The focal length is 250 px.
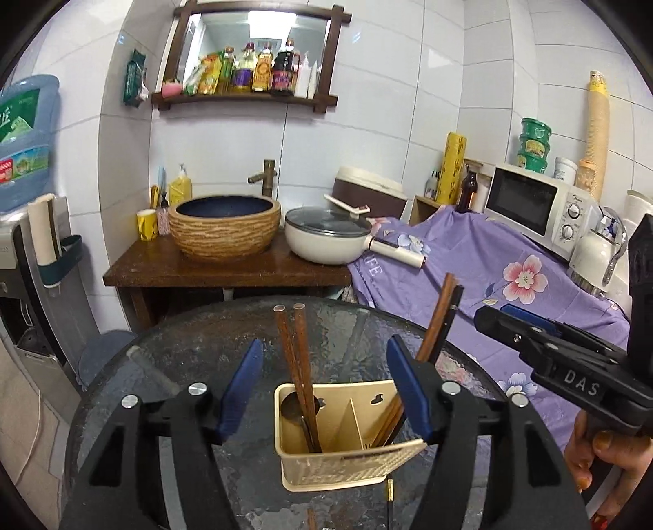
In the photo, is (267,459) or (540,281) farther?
(540,281)

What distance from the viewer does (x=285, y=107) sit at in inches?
33.92

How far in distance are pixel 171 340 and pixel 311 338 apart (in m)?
0.285

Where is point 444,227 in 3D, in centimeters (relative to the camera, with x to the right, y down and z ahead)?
(49.7, -19.8, 95.2)

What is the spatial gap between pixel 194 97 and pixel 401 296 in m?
1.041

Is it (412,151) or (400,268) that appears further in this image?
(412,151)

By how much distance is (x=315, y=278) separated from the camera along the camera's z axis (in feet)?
2.398

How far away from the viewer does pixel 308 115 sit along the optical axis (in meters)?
0.903

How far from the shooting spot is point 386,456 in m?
0.170

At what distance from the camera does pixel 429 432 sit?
2.56 inches

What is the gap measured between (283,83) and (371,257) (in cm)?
71.6

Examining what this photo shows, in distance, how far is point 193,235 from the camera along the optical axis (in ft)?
2.038

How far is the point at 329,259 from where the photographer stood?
0.750 m

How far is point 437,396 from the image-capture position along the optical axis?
0.077 metres

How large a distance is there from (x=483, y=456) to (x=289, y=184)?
1.115 meters

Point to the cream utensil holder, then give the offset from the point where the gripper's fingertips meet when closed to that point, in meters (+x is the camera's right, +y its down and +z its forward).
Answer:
(347, 461), offset (0.018, 0.117, 0.032)

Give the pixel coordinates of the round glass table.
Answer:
(184, 347)

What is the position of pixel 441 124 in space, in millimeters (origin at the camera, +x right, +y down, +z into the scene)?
(609, -791, 1039)

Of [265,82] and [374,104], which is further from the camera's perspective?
[374,104]
